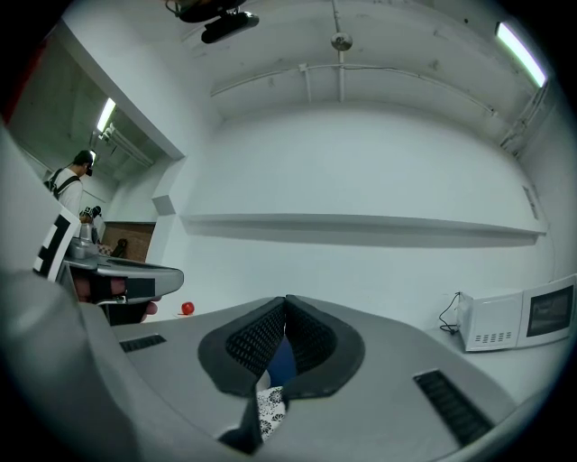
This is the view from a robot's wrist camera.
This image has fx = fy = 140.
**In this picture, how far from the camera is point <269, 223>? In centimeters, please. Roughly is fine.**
101 centimeters

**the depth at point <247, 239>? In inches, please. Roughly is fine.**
40 inches

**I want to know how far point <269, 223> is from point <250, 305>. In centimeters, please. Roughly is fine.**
94 centimeters

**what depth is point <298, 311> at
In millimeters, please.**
87 millimeters

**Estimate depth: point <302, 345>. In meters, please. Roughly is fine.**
0.08 meters

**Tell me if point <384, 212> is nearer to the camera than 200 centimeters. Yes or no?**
Yes

